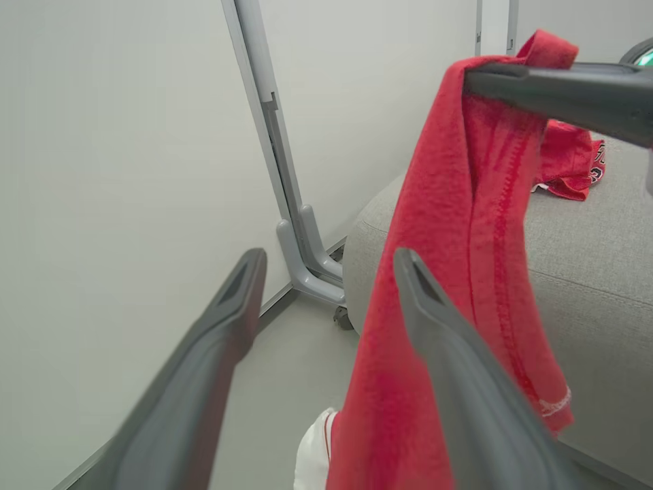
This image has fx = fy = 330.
> Given point <426, 289> and point <119, 246>, return the one closer to the camera.
Point <426, 289>
> Given point <305, 341> and point <76, 165>, return the one closer to the camera.
Point <76, 165>
> Given point <632, 24> and point <320, 71>, return the one closer to the camera.
Point <320, 71>
